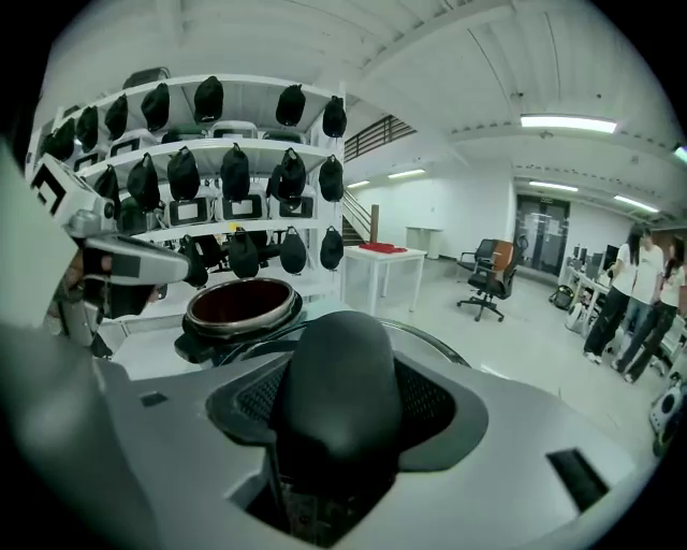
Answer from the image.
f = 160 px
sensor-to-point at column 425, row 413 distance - 0.06 m
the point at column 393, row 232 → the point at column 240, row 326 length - 5.15 m
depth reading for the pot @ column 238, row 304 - 0.38 m
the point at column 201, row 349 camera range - 0.18 m
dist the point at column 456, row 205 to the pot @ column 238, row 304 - 4.58 m
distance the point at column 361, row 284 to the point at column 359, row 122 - 4.40 m
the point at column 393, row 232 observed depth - 4.85 m
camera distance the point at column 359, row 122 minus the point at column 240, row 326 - 3.28 m
